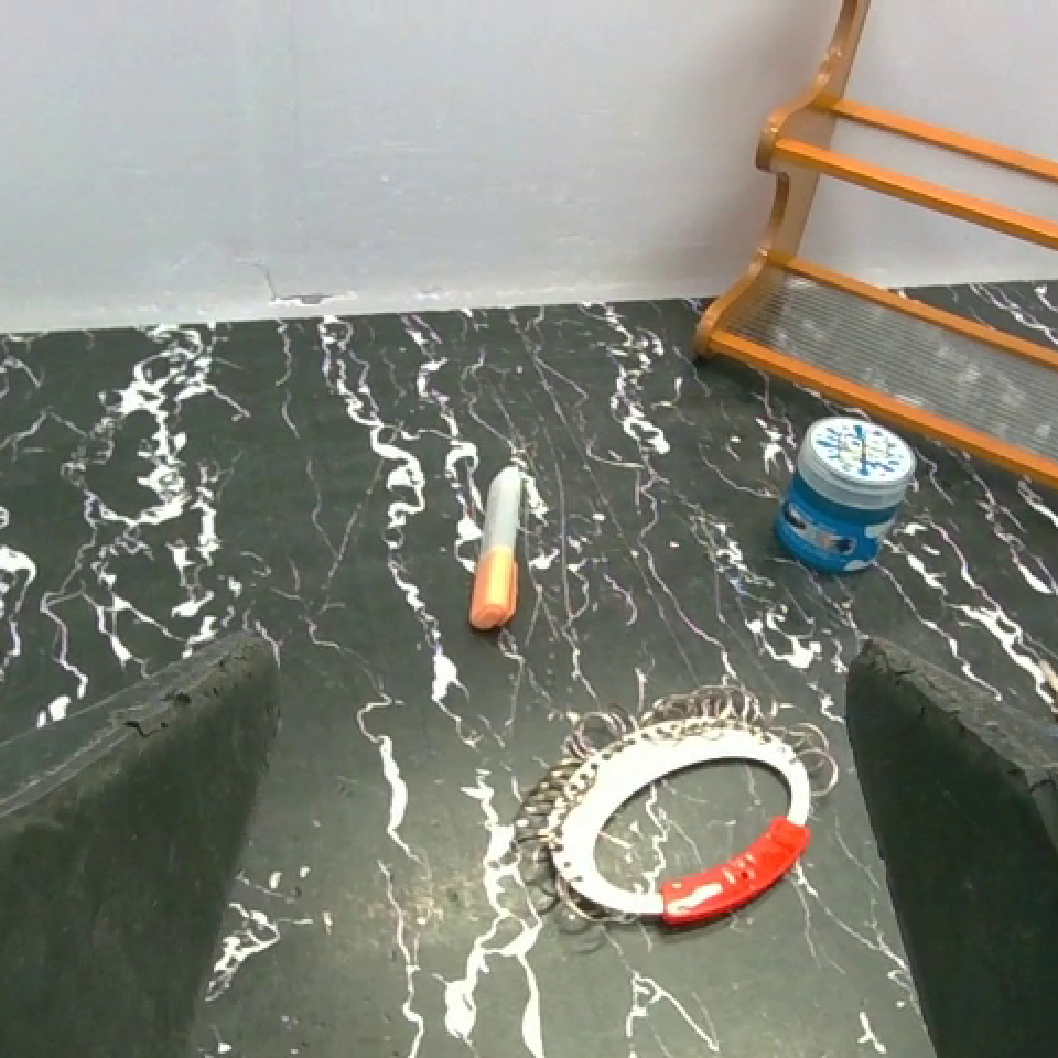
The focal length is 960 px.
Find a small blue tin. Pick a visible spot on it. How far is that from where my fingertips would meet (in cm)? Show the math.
Where the fingertips would meet: pixel (560, 652), depth: about 14.9 cm
Small blue tin: pixel (856, 461), depth: about 53.5 cm
Ahead = object depth - fingertip depth = 53.5 - 14.9 = 38.6 cm
Right of the fingertips: about 16.0 cm
Down from the fingertips: about -6.1 cm
Distance = sqrt(ahead^2 + right^2 + down^2) = sqrt(38.6^2 + 16.0^2 + (-6.1)^2) = 42.2 cm
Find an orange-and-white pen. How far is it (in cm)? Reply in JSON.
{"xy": [499, 578], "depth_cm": 50.2}
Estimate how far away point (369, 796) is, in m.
0.419
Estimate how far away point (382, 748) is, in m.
0.440
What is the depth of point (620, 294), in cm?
79.1
